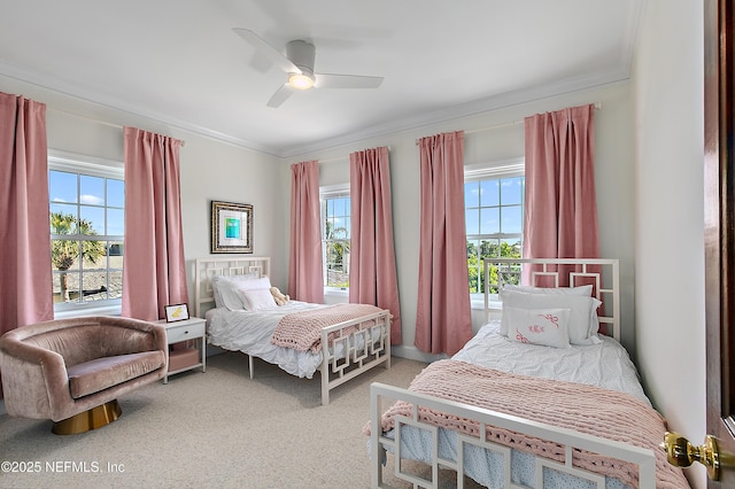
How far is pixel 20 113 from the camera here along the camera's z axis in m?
2.77

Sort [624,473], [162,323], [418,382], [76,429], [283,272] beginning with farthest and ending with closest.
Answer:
[283,272] → [162,323] → [76,429] → [418,382] → [624,473]

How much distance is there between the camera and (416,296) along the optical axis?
3.98 m

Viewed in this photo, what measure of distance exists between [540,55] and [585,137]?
0.82 metres

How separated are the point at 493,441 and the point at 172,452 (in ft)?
6.72

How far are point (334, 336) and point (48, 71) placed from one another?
330cm

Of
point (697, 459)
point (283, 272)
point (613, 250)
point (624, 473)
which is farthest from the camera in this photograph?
point (283, 272)

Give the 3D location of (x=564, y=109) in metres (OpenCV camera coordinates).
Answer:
(1.77, -1.21, 3.06)

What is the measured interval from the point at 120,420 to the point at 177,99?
2.91 metres

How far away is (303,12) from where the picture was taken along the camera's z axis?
2.14 meters

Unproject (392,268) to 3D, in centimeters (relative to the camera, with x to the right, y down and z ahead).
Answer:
(29, 28, 406)

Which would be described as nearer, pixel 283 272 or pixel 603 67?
pixel 603 67

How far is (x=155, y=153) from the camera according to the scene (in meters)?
3.68

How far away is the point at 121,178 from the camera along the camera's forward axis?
360 cm

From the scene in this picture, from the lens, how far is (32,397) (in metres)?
2.20

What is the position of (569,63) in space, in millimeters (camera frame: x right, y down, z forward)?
(1641, -1472, 2777)

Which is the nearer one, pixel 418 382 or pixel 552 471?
pixel 552 471

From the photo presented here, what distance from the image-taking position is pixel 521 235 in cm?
344

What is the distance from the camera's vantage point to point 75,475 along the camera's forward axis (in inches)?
79.3

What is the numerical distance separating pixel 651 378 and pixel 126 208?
4438mm

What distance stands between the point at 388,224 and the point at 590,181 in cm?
204

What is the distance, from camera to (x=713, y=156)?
0.56 metres
